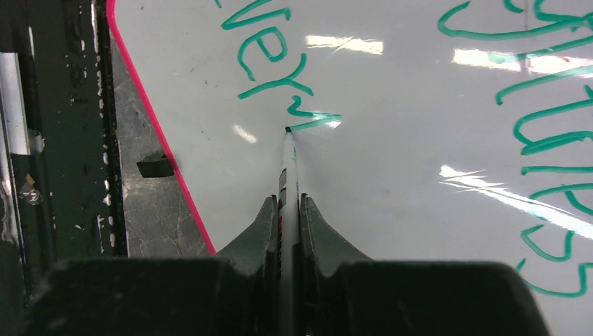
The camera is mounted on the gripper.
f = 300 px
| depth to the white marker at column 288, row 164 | 15.8cm |
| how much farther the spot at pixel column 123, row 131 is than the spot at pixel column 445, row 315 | 20.5cm |
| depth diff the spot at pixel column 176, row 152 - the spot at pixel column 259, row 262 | 15.3cm |
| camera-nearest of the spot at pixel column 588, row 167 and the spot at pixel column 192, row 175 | the spot at pixel column 588, row 167 |
